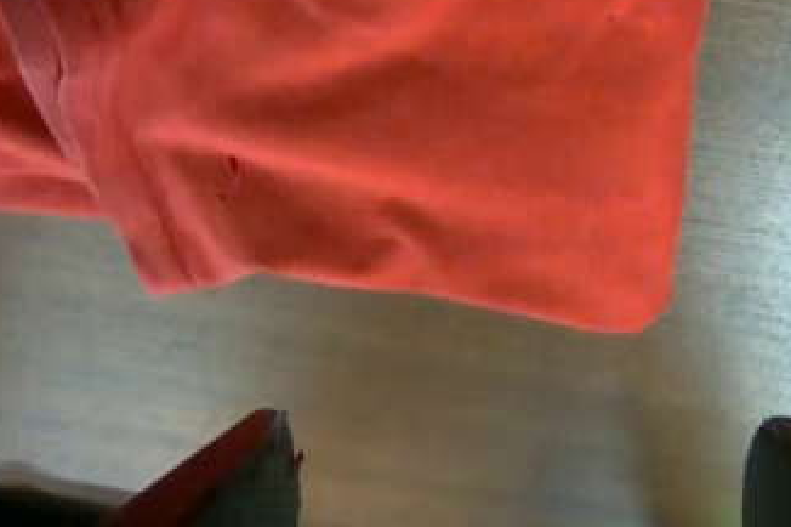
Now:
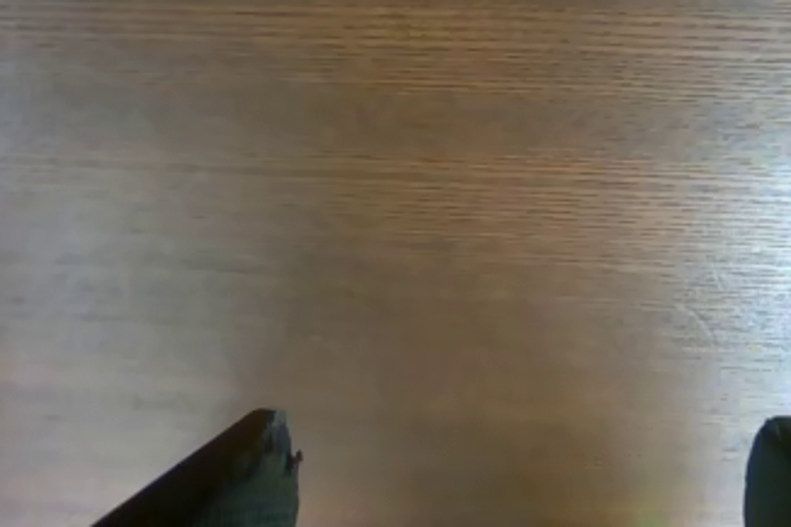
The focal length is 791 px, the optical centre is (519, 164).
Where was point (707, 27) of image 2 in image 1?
out of view
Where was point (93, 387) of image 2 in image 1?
[231, 318]
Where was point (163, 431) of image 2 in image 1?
[293, 372]
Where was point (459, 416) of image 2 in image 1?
[614, 391]
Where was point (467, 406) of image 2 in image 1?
[626, 382]
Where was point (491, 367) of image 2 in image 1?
[665, 345]
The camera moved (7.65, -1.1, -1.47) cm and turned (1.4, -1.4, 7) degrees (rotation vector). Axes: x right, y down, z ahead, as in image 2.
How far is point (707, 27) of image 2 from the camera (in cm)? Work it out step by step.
In image 1: out of view, so can't triangulate
Depth by eye ≈ 21.6 cm
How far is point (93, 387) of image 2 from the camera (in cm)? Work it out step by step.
In image 1: (231, 318)
Lens distortion: small
Without the rotation = (231, 318) rotated by (-1.4, 1.4, -7) degrees = (273, 370)
Shift in x = 273 − 93 = 180 px
Pixels from centre = 273 − 519 = -246 px
Depth = (focal length × move right − pixels from centre × move ahead) ÷ shift = (791 × 7.65 − (-246) × (-1.47)) ÷ 180 = (6051.15 − 361.62) ÷ 180 = 5689.53 ÷ 180 = 31.6 cm
